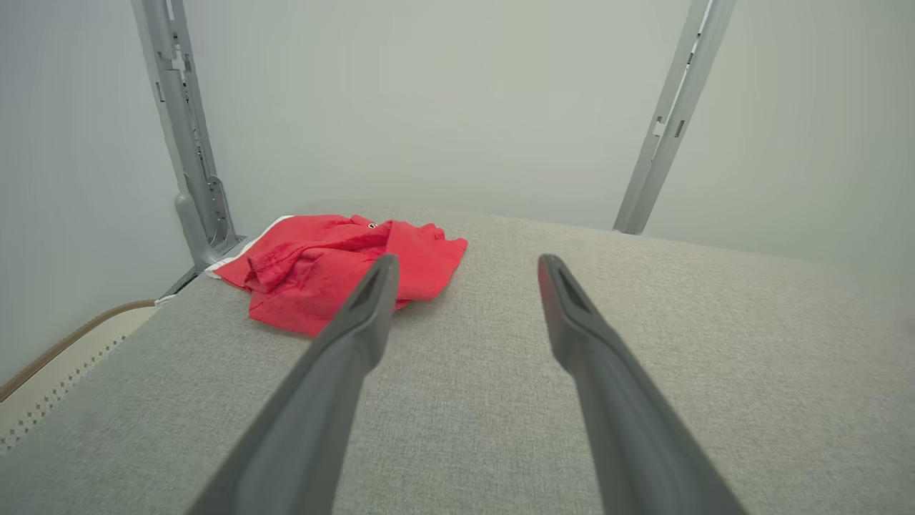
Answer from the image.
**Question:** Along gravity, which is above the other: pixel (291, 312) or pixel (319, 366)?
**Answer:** pixel (319, 366)

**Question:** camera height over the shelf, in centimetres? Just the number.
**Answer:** 22.6

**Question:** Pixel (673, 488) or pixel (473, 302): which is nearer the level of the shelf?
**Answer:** pixel (473, 302)

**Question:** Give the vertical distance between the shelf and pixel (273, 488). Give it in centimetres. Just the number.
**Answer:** 16.4

